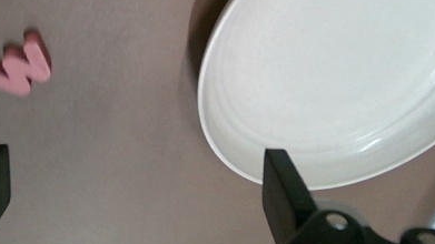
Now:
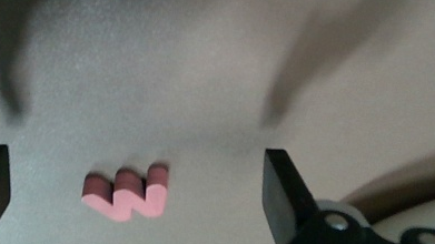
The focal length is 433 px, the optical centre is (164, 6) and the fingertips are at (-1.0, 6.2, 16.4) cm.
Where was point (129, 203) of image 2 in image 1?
[20, 69]
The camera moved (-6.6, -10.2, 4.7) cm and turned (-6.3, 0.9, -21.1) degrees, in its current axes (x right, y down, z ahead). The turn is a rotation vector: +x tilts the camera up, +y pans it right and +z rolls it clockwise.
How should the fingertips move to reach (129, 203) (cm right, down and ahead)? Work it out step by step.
Same point in image 1: (20, 69)
Lens distortion: small
Corrected for the turn = (20, 69) rotated by (6.3, -0.9, 21.1) degrees = (9, -35)
Disparity in y = -35 − 203 = -238 px
Pixels from centre = -35 − 6 = -41 px
Depth = (focal length × move down − pixels from centre × move ahead) ÷ disparity = (433 × (-10.2) − (-41) × 4.7) ÷ (-238) = (-4416.6 − (-192.7)) ÷ (-238) = -4223.9 ÷ (-238) = 17.7 cm
Right of the camera = (x − centre x) × depth ÷ focal length = (129 − 164) × 17.7 ÷ 433 = -1.4 cm
Down from the camera = (y − centre y) × depth ÷ focal length = (203 − 6) × 17.7 ÷ 433 = 8.1 cm
From the fingertips = (right, down, depth) − fingertips = (-1.4, 8.1, 17.7) − (-1.0, 6.2, 16.4) = (-0.4, 1.9, 1.3) cm
If I closed now, would that point be between the fingertips? no
